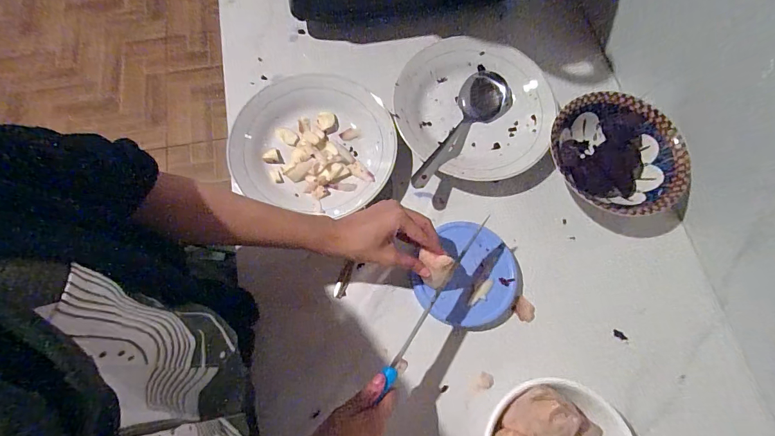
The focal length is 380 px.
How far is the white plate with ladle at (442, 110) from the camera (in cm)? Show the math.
Endpoints: (392, 110), (557, 110)
Physical span ≈ 23.7 cm
Span in the image = 557 − 392 = 165 px
Distance from the camera = focal length × physical span / span in the image = 380 × 23.7 / 165 = 54.6 cm
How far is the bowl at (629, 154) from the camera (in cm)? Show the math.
Endpoints: (551, 154), (689, 154)
Physical span ≈ 18.6 cm
Span in the image = 689 − 551 = 138 px
Distance from the camera = focal length × physical span / span in the image = 380 × 18.6 / 138 = 51.2 cm
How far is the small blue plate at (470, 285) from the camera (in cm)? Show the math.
Endpoints: (413, 281), (521, 280)
Physical span ≈ 13.7 cm
Span in the image = √((521 − 413)² + (281 − 280)²) = 108 px
Distance from the camera = focal length × physical span / span in the image = 380 × 13.7 / 108 = 48.2 cm
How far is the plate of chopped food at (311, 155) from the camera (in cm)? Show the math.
Endpoints: (226, 148), (397, 148)
Physical span ≈ 23.4 cm
Span in the image = 397 − 226 = 171 px
Distance from the camera = focal length × physical span / span in the image = 380 × 23.4 / 171 = 52.0 cm
